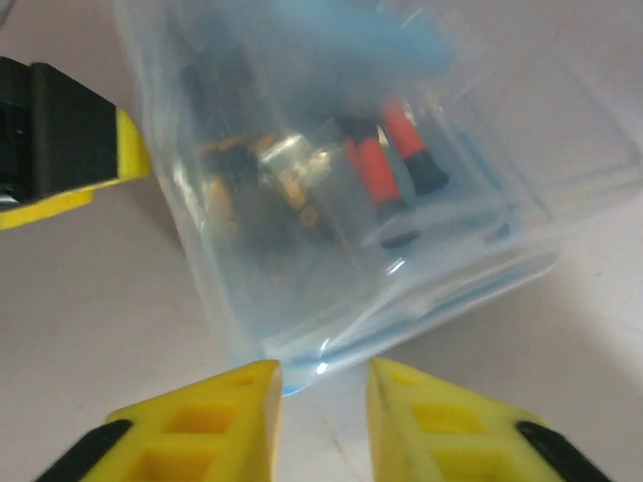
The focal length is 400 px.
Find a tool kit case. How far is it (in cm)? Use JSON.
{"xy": [352, 231], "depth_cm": 27.2}
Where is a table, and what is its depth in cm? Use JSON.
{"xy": [91, 302], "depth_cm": 30.5}
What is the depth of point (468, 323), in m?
0.249
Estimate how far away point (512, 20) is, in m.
0.294
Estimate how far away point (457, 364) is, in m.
0.244
